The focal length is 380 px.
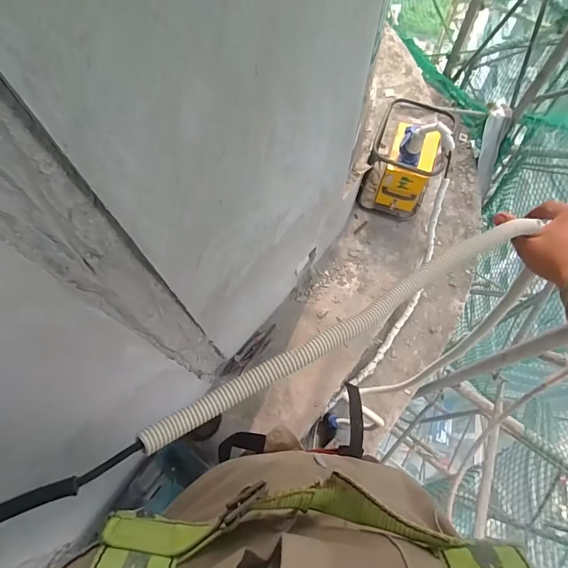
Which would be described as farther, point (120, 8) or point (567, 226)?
point (567, 226)

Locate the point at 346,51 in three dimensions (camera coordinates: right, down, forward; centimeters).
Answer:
(11.3, -41.9, 69.2)

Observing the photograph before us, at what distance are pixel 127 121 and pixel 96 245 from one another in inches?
6.77

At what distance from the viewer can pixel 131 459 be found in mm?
1105

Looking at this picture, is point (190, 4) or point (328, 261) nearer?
point (190, 4)

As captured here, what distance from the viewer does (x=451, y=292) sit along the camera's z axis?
1633 mm

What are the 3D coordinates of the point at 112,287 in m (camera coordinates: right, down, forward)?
(-0.265, 0.006, 0.586)

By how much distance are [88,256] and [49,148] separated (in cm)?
16.5

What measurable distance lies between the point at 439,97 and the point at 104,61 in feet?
6.978

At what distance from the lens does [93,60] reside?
34.6cm

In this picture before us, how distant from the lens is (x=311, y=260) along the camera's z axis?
141.4 cm

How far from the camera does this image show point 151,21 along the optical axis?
366mm

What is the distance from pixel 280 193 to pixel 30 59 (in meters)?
0.571

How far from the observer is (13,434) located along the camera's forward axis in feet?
2.078

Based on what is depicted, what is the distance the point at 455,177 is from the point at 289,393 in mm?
1286

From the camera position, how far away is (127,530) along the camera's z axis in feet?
0.730

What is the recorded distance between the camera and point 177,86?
1.409 feet

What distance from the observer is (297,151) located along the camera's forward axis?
0.768m

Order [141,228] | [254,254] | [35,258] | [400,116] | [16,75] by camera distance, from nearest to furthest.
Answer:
[16,75], [35,258], [141,228], [254,254], [400,116]

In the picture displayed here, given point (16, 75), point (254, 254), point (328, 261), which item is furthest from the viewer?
point (328, 261)

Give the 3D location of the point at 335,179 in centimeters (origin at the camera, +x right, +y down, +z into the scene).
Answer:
(14.5, -29.6, 108.1)

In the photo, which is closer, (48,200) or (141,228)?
(48,200)

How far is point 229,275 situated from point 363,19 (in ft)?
1.842
